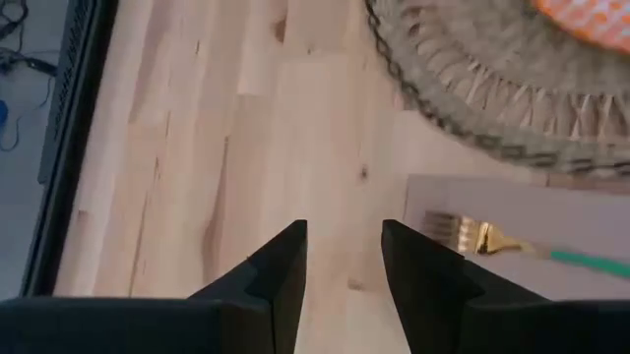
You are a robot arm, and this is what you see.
How far off are the gripper fingertips from the fork at (512, 244)? Tell me briefly.
The distance separating the fork at (512, 244) from the fingertips is 7.6 inches.
